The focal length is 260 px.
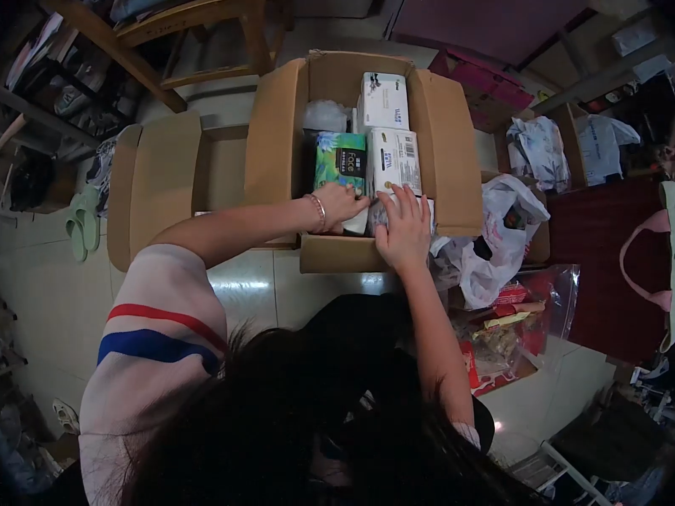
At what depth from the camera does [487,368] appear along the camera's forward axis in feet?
1.654

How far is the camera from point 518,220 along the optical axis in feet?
1.888

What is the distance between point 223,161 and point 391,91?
452mm

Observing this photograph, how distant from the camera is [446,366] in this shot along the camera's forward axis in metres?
0.255

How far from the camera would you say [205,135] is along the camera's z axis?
56.8 cm

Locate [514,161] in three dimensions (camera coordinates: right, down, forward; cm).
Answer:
(52.9, -27.4, 60.9)

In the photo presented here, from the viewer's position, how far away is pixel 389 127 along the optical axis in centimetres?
44.4

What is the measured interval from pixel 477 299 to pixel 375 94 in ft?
1.415

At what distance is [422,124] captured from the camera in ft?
1.425

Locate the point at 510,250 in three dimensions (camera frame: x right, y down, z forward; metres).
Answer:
(0.391, -0.007, 0.493)

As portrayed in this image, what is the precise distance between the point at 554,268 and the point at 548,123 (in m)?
0.485

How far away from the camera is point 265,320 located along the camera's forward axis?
0.661 meters

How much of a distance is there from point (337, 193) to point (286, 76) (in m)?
0.251

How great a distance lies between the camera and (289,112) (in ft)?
1.263

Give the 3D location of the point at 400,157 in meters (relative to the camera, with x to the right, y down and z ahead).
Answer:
(0.114, -0.174, 0.443)

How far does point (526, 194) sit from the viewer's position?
41.3 cm
